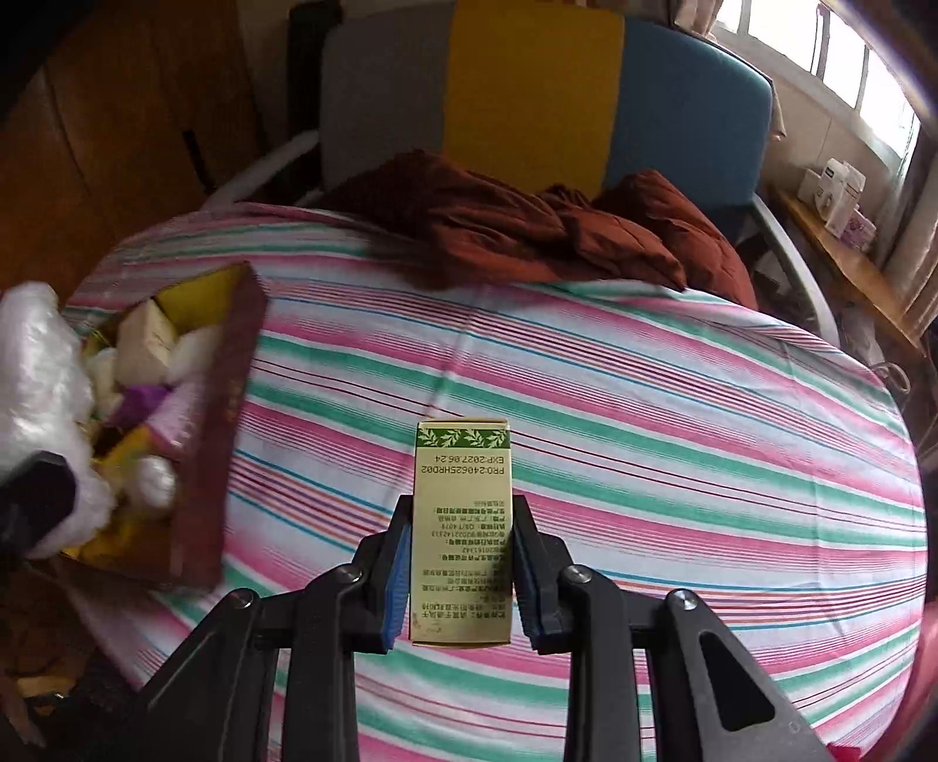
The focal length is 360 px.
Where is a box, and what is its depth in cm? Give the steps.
Position in the image: (461, 557)
Endpoints: (413, 531), (511, 534)
Size in the image = √((511 - 413)² + (534 - 531)²) = 98 px
Physical size ≈ 2.8 cm
Distance from the camera = focal length × physical size / size in the image = 360 × 2.8 / 98 = 10.3 cm
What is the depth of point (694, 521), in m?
0.205
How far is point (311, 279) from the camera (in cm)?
32.1
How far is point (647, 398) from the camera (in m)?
0.254
